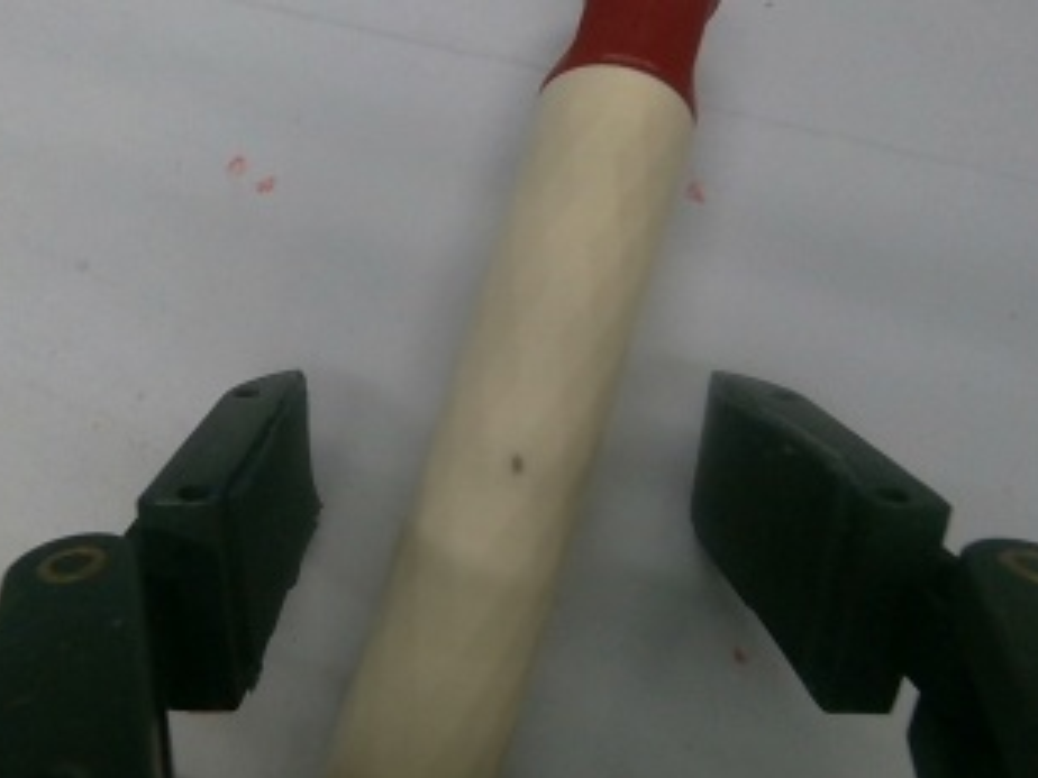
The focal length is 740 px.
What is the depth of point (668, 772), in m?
0.10
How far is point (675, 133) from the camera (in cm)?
9.9
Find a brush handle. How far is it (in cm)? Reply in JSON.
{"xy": [544, 385], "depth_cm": 9.6}
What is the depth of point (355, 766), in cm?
9.0
